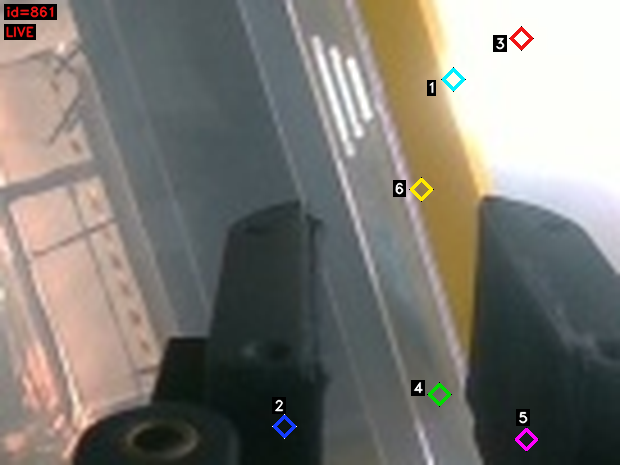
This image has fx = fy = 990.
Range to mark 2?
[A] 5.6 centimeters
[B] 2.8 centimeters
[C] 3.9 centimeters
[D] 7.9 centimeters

[D] 7.9 centimeters

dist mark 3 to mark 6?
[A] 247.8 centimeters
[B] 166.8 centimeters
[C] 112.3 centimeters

[B] 166.8 centimeters

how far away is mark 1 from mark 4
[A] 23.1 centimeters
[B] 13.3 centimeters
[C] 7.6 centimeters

[C] 7.6 centimeters

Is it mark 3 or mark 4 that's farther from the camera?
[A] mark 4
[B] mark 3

[B] mark 3

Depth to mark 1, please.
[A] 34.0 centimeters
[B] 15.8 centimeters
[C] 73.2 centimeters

[B] 15.8 centimeters

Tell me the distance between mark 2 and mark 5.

2.0 centimeters

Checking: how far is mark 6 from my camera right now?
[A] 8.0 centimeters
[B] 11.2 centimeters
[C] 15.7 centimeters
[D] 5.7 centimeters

[C] 15.7 centimeters

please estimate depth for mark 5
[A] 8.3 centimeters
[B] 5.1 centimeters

[A] 8.3 centimeters

